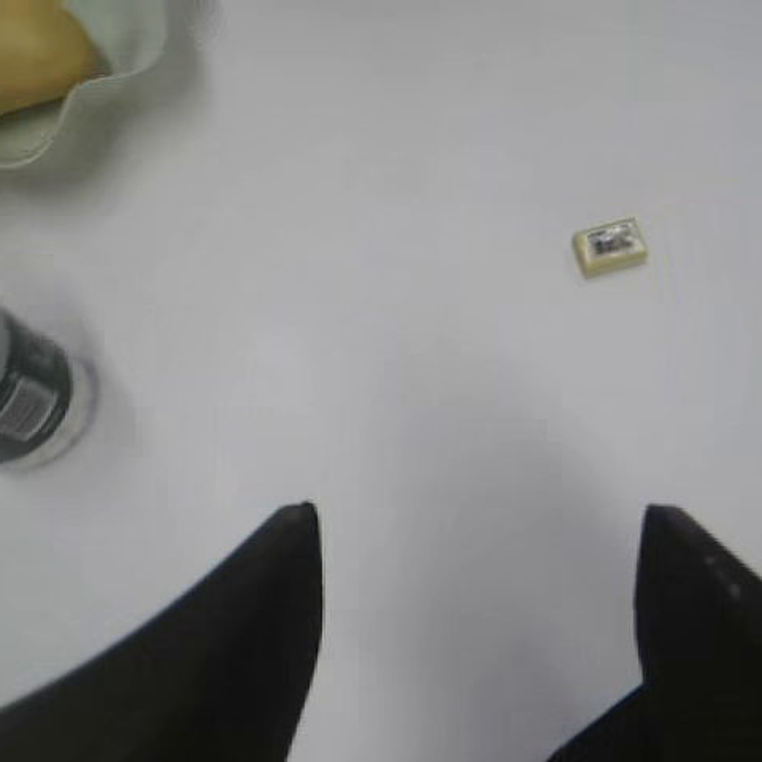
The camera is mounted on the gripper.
### If you cut the photo vertically between the bottle at column 21, row 392 and the yellow eraser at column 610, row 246, would the yellow eraser be on the left-hand piece?
no

### If a detector's box slid from the bottle at column 21, row 392 onto the yellow eraser by mistake, did it slide right or left?
right

